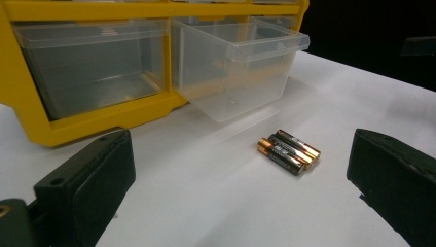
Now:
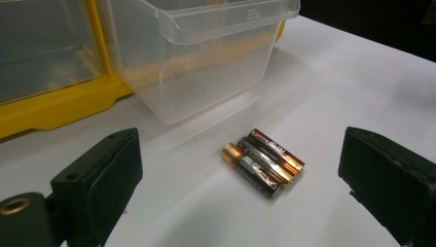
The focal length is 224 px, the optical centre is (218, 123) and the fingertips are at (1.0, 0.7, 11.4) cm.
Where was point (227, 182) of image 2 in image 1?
[262, 165]
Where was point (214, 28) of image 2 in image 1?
[258, 53]
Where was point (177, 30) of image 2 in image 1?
[239, 54]
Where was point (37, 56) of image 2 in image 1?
[115, 78]
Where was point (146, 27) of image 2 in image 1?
[214, 53]
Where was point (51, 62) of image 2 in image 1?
[125, 82]
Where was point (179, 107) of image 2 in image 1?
[229, 110]
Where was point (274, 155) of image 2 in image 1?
[296, 146]
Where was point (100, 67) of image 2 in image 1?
[162, 85]
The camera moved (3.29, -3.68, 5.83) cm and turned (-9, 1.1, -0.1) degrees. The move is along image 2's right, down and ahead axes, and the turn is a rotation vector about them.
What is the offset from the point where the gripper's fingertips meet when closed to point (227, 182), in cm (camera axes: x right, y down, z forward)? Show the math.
In image 1: (262, 165)
Lens distortion: small
With the camera's turn undone = (262, 165) rotated by (9, -1.1, 0.1) degrees = (257, 129)
Parallax in y = 129 - 182 = -53 px
Pixels from centre = 129 - 123 = 6 px
Depth = (focal length × move down - pixels from centre × move ahead) / parallax = (224 × (-3.68) - 6 × 5.83) / (-53) = (-824.32 - 34.98) / (-53) = -859.3 / (-53) = 16.2 cm
Right of the camera = (x - centre x) × depth / focal length = (227 - 218) × 16.2 / 224 = 0.7 cm
Down from the camera = (y - centre y) × depth / focal length = (182 - 123) × 16.2 / 224 = 4.3 cm
Offset = (right, down, depth) - fingertips = (0.7, 4.3, 16.2) - (1.0, 0.7, 11.4) = (-0.3, 3.6, 4.8) cm
Would the fingertips close on that exact spot? no
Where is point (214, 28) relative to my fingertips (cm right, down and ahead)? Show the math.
In image 1: (258, 53)
Lens distortion: small
With the camera's turn undone = (258, 53) rotated by (9, -1.1, 0.1) degrees = (256, 12)
Parallax in x = 256 - 214 = 42 px
Pixels from centre = 256 - 218 = 38 px
Depth = (focal length × move right - pixels from centre × move ahead) / parallax = (224 × 3.29 - 38 × 5.83) / 42 = (736.96 - 221.54) / 42 = 515.42 / 42 = 12.3 cm
Right of the camera = (x - centre x) × depth / focal length = (214 - 218) × 12.3 / 224 = -0.2 cm
Down from the camera = (y - centre y) × depth / focal length = (28 - 123) × 12.3 / 224 = -5.2 cm
Offset = (right, down, depth) - fingertips = (-0.2, -5.2, 12.3) - (1.0, 0.7, 11.4) = (-1.2, -5.9, 0.9) cm
Would the fingertips close on that exact spot? no
